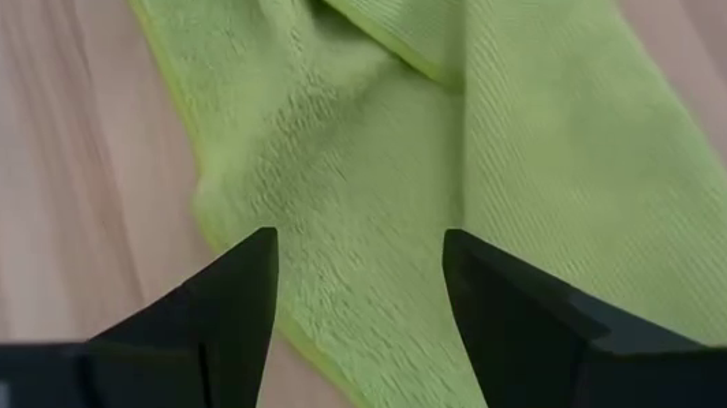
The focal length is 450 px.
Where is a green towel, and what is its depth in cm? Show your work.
Location: (421, 92)
Endpoints: (195, 199), (658, 71)
Span in the image = √((658 - 195)² + (199 - 71)²) = 480 px
Actual span ≈ 18.5 cm
Distance = focal length · actual span / span in the image = 450 · 18.5 / 480 = 17.3 cm
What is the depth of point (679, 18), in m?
0.178
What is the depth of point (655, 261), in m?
0.159
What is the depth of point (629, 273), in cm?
15.8
